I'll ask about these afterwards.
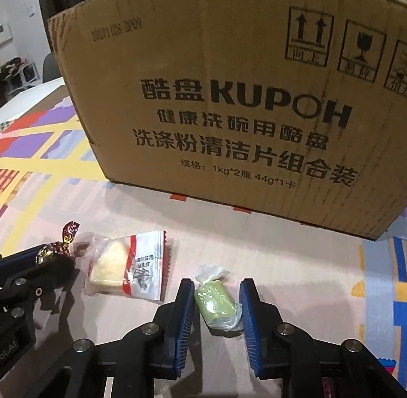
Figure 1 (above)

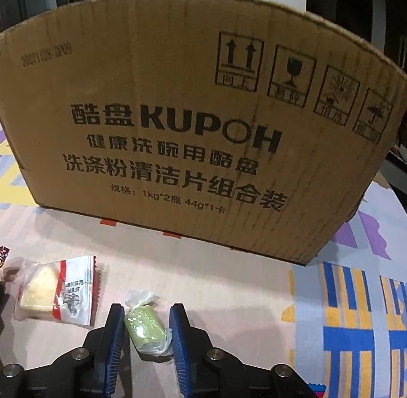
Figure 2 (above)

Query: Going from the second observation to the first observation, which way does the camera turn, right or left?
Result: left
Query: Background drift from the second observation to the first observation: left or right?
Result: right
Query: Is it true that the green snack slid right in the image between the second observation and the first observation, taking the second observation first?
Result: yes
